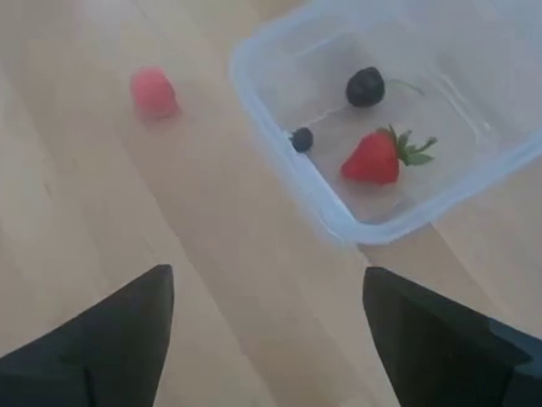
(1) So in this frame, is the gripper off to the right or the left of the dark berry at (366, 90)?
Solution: left
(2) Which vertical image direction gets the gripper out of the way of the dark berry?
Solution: down
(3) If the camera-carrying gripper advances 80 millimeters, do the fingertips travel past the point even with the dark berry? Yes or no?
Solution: no
